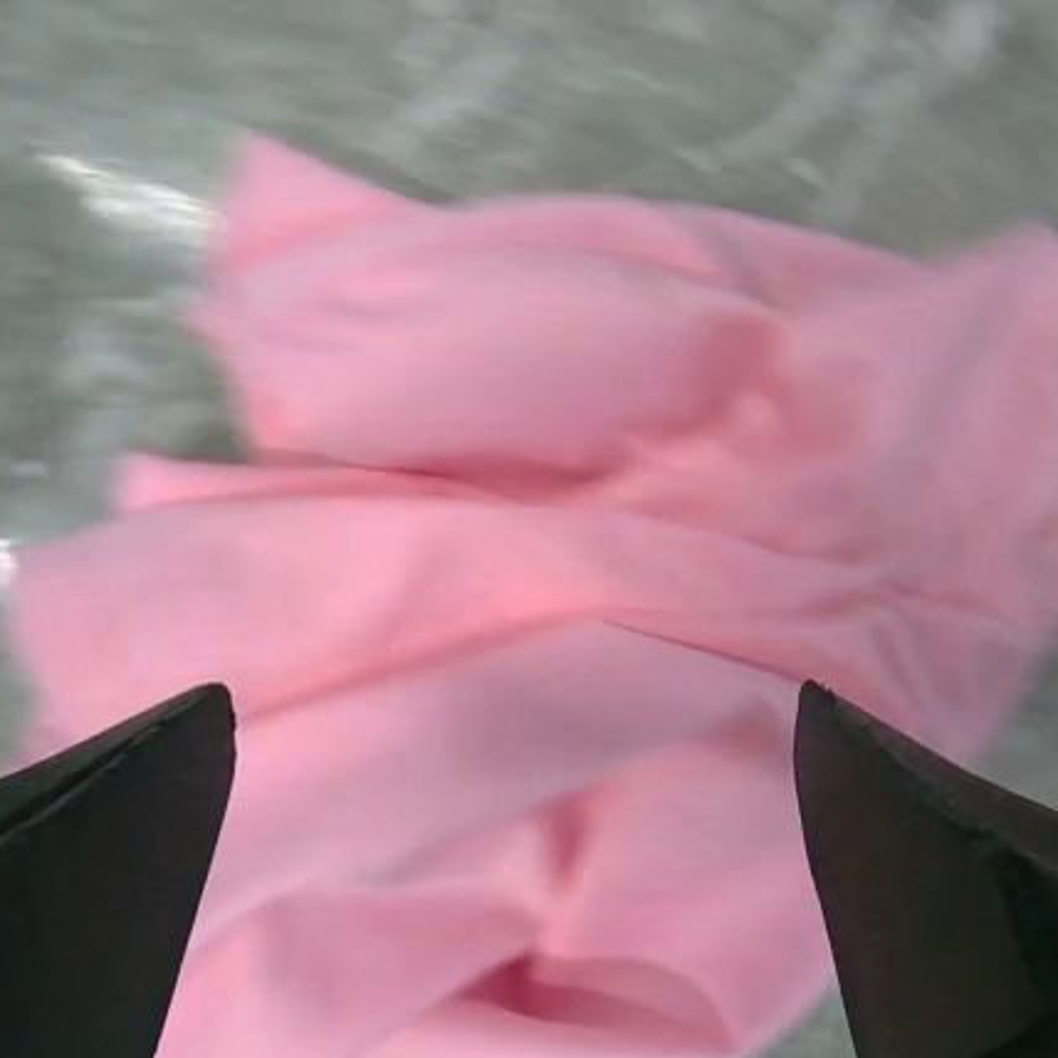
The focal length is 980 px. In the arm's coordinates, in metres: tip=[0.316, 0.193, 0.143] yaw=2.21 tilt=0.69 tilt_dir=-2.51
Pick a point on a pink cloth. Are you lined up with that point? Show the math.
Pink cloth: at (614, 468)
Where the gripper would land if it went straight down: (522, 599)
Offset right in the image: about 0.023 m
Offset up in the image: about 0.030 m
Image right, in the arm's axes = (cos(yaw), sin(yaw)) = (cos(2.21), sin(2.21)) = (-0.597, 0.803)
Image up, in the arm's axes = (-sin(yaw), cos(yaw)) = (-0.803, -0.597)
Move = offset right * image right + offset up * image up = 0.023 * (-0.597, 0.803) + 0.030 * (-0.803, -0.597) = (-0.038, 0.001) m
Target = tip + move = (0.316, 0.193) + (-0.038, 0.001) = (0.278, 0.194) m
Distance to move = sqrt((-0.038)^2 + 0.001^2) = 0.038 m
Lined up (within 0.02 m)? 0.038 >= 0.02, so no
